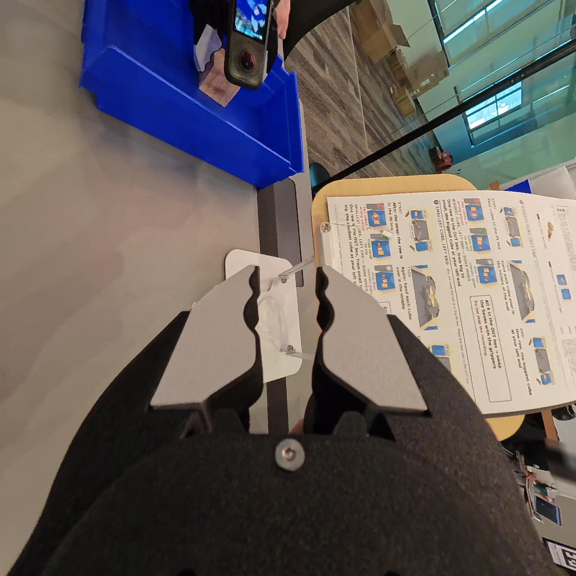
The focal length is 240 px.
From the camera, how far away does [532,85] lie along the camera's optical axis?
4.12 meters

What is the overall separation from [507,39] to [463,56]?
0.65 m

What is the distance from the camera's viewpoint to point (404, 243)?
0.32 m

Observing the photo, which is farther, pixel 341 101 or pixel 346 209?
pixel 341 101

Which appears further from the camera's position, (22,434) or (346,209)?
(346,209)

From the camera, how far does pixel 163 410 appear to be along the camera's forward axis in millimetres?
61

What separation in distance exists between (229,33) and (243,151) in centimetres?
12.8

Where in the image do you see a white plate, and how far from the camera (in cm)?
[277,327], 44.3 cm

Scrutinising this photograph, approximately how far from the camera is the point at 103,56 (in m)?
0.23

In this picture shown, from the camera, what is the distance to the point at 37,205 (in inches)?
9.64

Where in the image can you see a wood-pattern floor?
(327, 109)

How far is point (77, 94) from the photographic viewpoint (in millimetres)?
286

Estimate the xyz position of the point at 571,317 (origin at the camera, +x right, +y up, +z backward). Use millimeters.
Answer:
(393, -41, -334)

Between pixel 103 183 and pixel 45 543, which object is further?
pixel 103 183

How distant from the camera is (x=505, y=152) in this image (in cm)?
431.3

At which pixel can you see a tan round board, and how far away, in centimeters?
(389,184), 33.1 centimeters

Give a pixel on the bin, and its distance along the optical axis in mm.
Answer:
[187, 124], 319 mm

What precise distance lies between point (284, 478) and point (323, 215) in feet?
1.02

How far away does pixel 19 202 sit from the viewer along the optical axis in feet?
0.77

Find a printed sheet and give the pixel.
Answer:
(436, 296)

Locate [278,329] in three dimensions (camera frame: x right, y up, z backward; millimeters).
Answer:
(-18, -76, -444)

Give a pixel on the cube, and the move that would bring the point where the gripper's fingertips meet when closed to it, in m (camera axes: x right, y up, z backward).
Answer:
(217, 90), offset (-0.123, 0.331, -0.275)

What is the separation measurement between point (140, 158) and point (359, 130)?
3.29m
